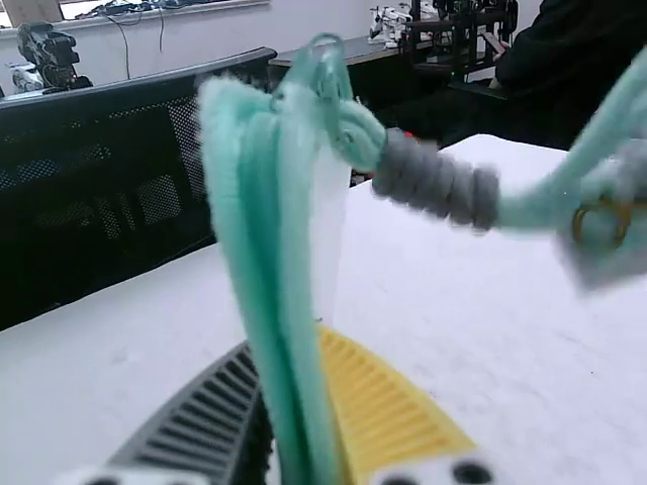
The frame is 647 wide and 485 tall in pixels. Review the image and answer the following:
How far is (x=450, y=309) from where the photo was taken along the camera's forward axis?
1.285 ft

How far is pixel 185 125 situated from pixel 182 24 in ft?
4.997

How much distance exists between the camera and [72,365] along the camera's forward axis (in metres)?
0.383

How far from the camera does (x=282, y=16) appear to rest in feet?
6.801

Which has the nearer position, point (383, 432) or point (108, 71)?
point (383, 432)

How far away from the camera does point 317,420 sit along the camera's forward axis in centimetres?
9.3

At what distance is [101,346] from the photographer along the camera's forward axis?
399mm

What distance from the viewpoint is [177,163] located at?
24.96 inches

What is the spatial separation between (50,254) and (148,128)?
203 millimetres

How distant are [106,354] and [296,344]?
0.354m

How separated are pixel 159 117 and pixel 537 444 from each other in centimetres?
53.3

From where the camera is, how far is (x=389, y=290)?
41.2 cm

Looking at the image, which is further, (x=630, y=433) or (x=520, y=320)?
(x=520, y=320)

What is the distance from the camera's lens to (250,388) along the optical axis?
0.337 ft

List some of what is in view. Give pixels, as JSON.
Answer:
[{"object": "short grey wrap", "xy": [435, 186]}]

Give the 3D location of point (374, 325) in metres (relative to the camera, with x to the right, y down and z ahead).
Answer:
(0.040, 0.067, 0.375)

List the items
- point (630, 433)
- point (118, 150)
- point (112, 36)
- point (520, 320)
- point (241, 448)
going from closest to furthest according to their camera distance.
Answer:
1. point (241, 448)
2. point (630, 433)
3. point (520, 320)
4. point (118, 150)
5. point (112, 36)

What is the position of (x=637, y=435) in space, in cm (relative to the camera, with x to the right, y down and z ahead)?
(19.1, 11.8, 27.8)
